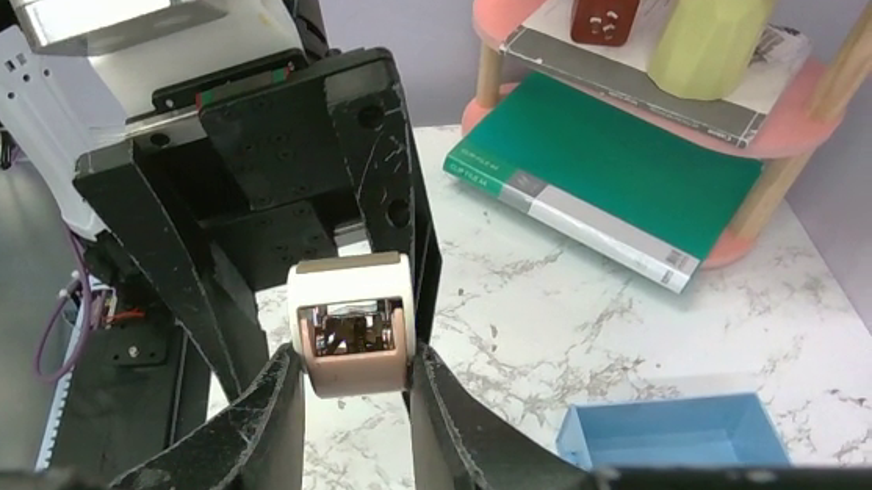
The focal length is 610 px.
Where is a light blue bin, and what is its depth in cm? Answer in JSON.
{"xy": [709, 431], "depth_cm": 57.9}
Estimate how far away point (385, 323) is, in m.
0.135
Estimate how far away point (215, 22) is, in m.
0.172
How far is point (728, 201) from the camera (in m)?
0.715
